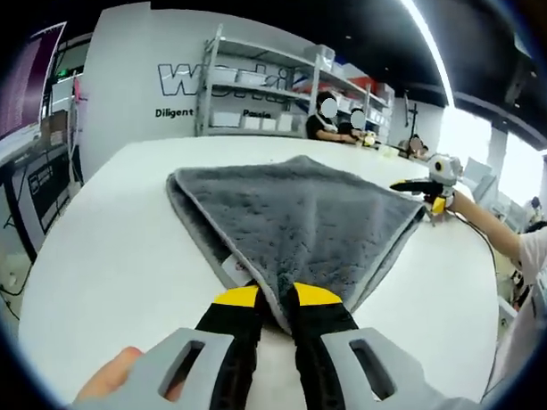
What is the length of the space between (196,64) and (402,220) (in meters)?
2.753

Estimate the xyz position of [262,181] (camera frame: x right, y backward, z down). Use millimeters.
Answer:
(-17, -293, -37)

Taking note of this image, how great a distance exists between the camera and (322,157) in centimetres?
65.9

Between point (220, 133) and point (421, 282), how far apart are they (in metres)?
2.280

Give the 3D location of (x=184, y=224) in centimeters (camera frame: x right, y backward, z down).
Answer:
(-9.7, -19.0, 2.1)

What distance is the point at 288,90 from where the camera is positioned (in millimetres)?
2724

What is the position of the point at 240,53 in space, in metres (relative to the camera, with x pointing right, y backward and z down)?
(-0.453, -1.932, -2.051)

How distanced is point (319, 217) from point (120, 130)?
2570 millimetres

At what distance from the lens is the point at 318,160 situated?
58.3cm

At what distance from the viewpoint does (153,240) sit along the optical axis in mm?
159

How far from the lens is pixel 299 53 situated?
2.484 meters

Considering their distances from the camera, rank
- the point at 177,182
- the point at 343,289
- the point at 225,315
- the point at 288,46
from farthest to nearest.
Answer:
the point at 288,46 > the point at 177,182 > the point at 343,289 > the point at 225,315

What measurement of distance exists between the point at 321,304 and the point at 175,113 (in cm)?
265.2

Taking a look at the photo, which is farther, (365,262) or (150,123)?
(150,123)

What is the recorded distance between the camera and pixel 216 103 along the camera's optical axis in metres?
2.256

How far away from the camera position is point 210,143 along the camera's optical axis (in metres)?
0.691

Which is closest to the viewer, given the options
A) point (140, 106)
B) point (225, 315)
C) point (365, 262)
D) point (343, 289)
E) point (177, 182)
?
point (225, 315)

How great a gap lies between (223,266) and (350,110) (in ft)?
12.004

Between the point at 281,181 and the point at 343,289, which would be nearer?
the point at 343,289

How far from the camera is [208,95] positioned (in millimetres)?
1639

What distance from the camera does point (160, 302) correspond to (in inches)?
4.01

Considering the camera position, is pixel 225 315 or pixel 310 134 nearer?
pixel 225 315
